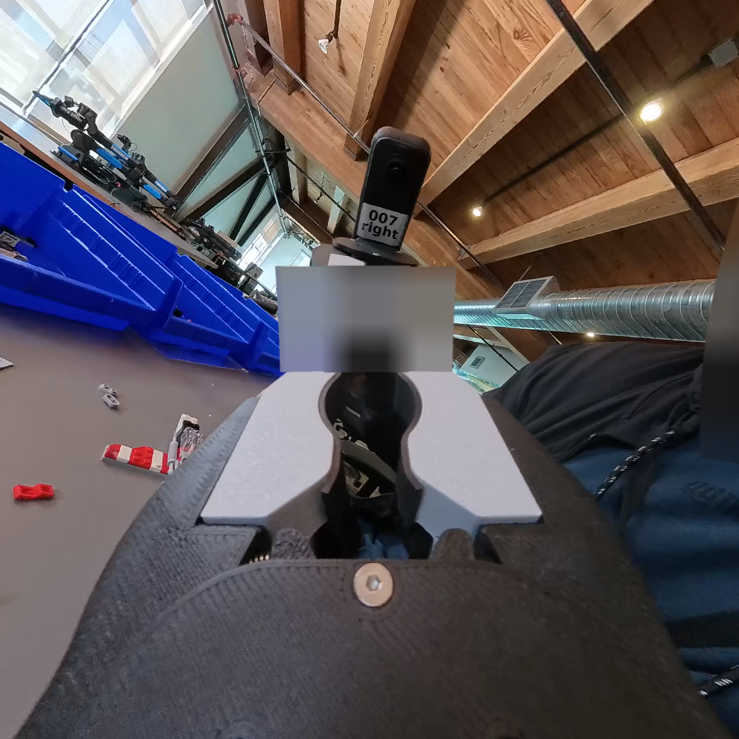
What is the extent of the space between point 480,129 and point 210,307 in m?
3.179

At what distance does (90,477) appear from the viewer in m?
0.226

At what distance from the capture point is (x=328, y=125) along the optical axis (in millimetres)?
4658

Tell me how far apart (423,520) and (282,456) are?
1.41 inches

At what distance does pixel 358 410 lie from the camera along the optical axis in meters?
0.254

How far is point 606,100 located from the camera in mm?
2256

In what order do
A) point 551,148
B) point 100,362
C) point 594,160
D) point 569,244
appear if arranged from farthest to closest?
point 569,244 → point 551,148 → point 594,160 → point 100,362

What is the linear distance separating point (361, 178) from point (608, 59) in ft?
10.799

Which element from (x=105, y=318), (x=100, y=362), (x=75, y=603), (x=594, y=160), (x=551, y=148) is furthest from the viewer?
(x=551, y=148)

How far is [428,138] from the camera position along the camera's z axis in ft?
12.427

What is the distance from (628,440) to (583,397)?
79mm

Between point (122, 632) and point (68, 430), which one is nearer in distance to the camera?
point (122, 632)

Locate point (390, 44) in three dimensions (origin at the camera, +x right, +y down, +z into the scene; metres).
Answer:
(0.184, -2.771, 2.735)

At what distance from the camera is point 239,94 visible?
4643 mm

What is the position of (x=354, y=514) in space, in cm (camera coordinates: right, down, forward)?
(-1.8, 18.6, 41.5)

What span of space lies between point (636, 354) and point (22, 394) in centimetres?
54.9

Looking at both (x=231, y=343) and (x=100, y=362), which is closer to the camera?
(x=100, y=362)

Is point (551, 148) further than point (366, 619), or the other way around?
point (551, 148)

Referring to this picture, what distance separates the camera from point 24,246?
0.463 meters

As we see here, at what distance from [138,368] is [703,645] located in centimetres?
53.5

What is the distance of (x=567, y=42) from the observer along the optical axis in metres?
1.860

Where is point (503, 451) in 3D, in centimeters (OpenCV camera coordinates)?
(3.2, 2.0, 7.7)

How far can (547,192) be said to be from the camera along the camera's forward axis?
326.5 cm
